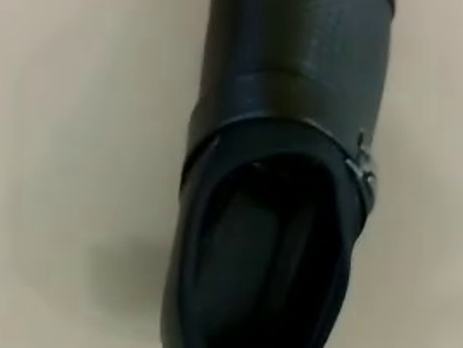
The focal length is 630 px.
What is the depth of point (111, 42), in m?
0.296
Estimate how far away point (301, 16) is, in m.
0.232
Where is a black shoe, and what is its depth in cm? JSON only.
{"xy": [234, 345], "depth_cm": 27.9}
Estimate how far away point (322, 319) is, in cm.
25.3
